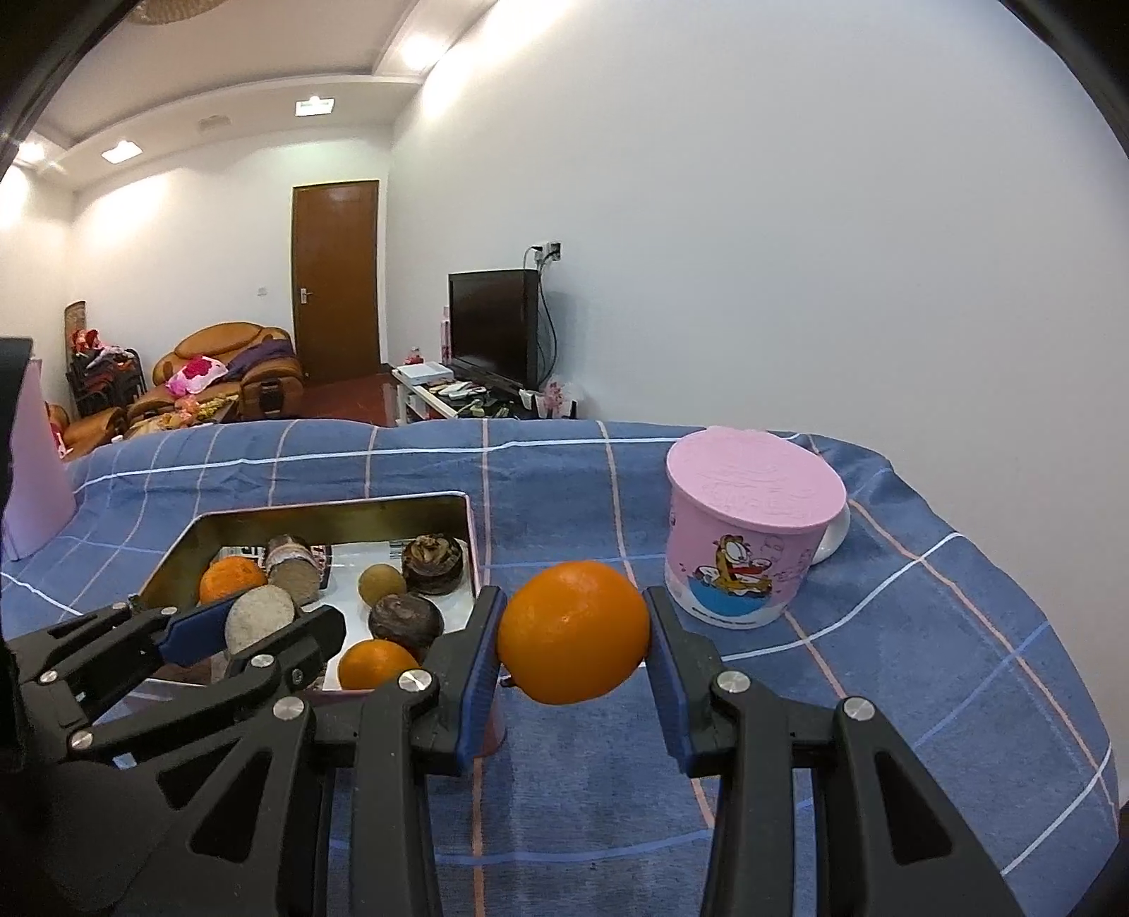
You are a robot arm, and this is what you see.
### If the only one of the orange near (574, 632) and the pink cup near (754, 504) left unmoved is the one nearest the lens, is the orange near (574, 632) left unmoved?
yes

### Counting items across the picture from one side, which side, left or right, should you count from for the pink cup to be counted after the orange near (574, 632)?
left

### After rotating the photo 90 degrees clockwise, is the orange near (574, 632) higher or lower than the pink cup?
higher

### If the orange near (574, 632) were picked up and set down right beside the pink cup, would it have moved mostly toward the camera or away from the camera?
away from the camera

